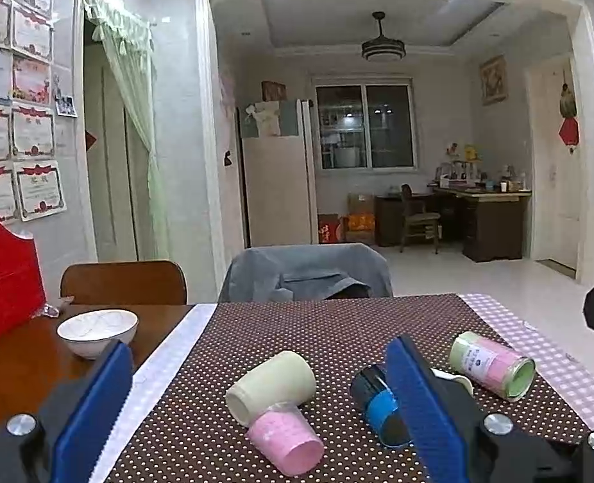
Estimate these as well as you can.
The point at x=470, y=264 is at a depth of 3.86 m.
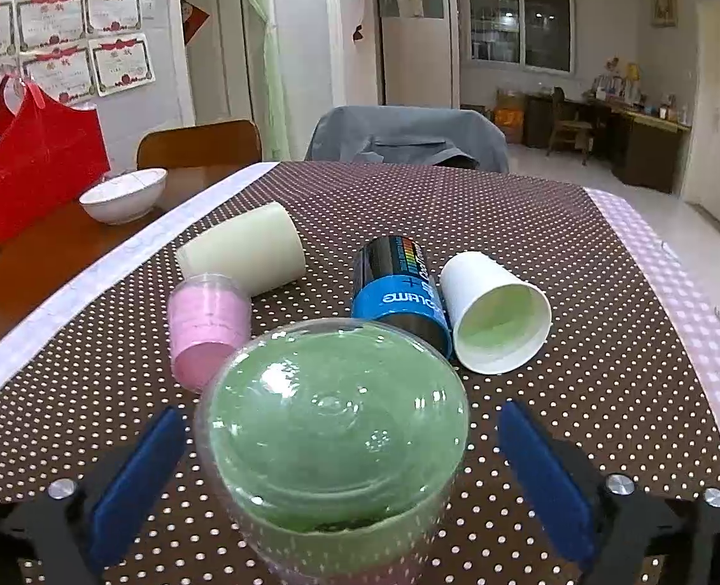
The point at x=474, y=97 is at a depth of 4.31 m.
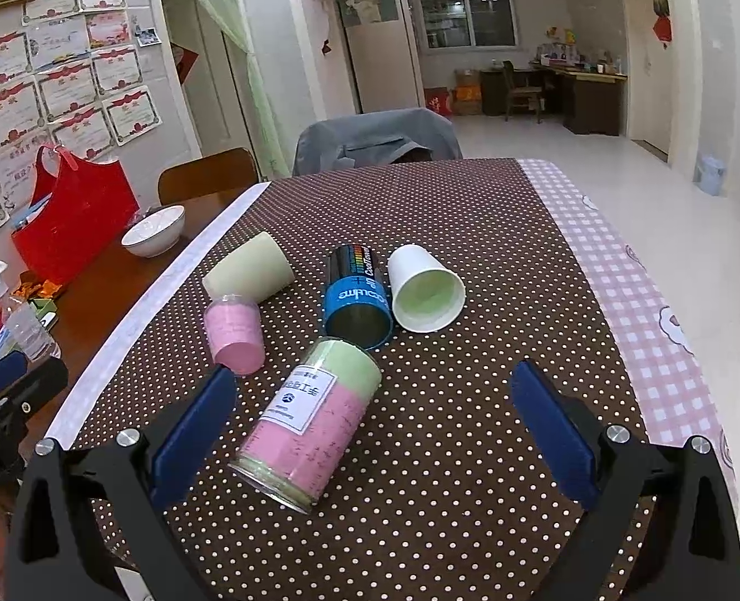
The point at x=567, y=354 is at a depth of 0.29 m.
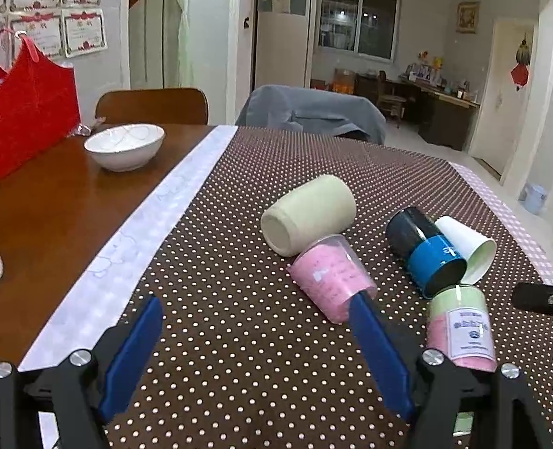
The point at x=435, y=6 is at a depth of 3.43 m.
